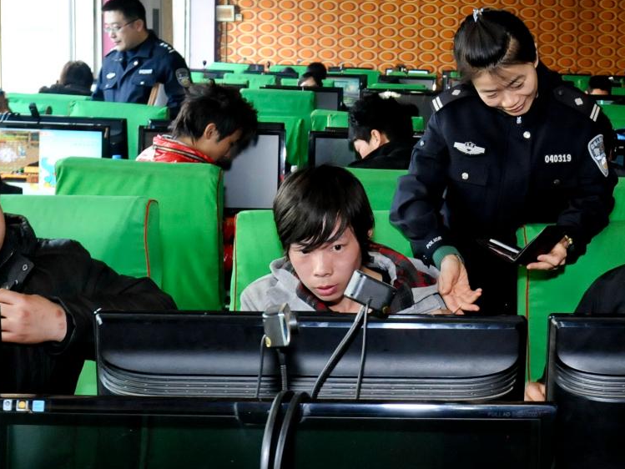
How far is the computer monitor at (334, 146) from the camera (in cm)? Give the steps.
Opposite edges: (307, 156), (356, 156)
Physical span ≈ 19.0 cm
Span in pixels = 356 - 307 = 49 px
Focal length ≈ 1200 px
Distance from the camera = focal length · physical span / span in pixels = 1200 · 19.0 / 49 = 465.3 cm
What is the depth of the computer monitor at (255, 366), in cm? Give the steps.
Opposite edges: (96, 353), (525, 361)
Physical span ≈ 38.7 cm
Span in pixels = √((525 - 96)² + (361 - 353)²) = 429 px
Distance from the camera = focal length · physical span / span in pixels = 1200 · 38.7 / 429 = 108.3 cm
